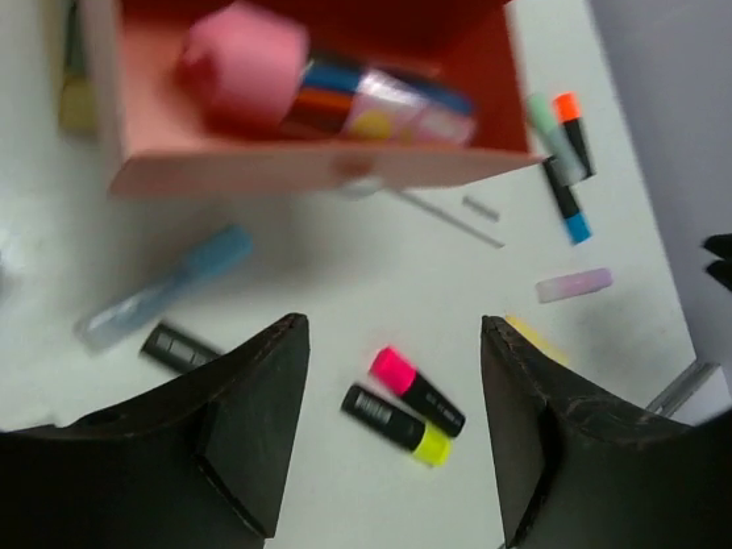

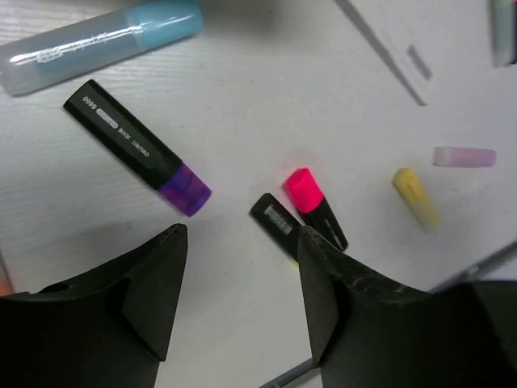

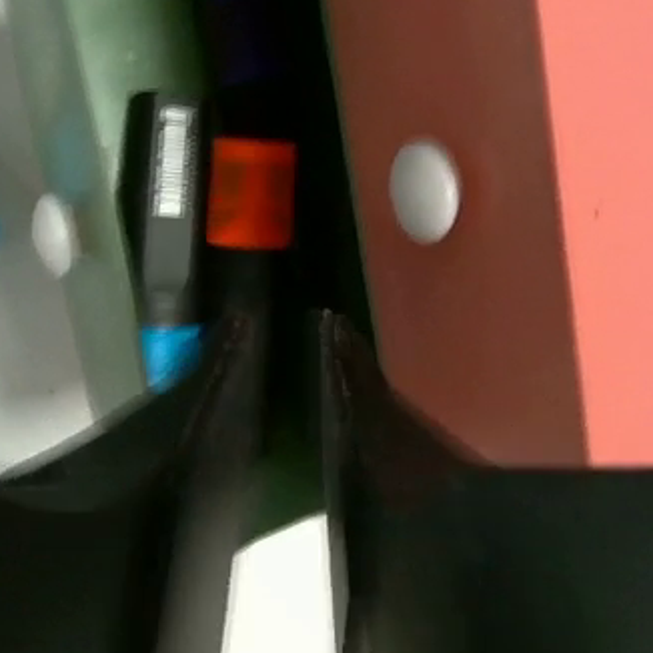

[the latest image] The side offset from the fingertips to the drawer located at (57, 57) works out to 57 mm to the left.
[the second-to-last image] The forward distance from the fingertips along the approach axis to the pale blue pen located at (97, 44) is 93 mm.
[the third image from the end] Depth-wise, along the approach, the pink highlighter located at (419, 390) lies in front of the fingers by 113 mm.
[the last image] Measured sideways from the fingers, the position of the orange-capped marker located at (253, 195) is 15 mm to the left.
